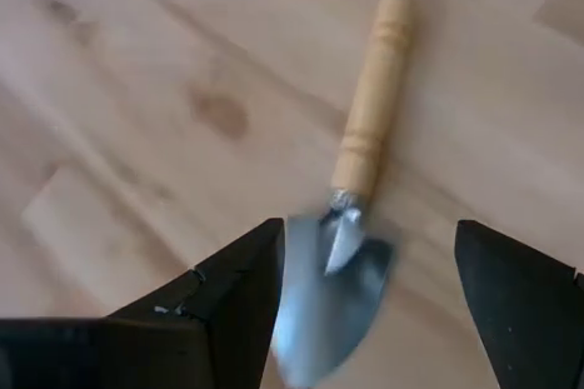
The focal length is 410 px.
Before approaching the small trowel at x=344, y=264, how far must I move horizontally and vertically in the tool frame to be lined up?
The gripper should go 0.8 centimeters to the left and 4.0 centimeters down.
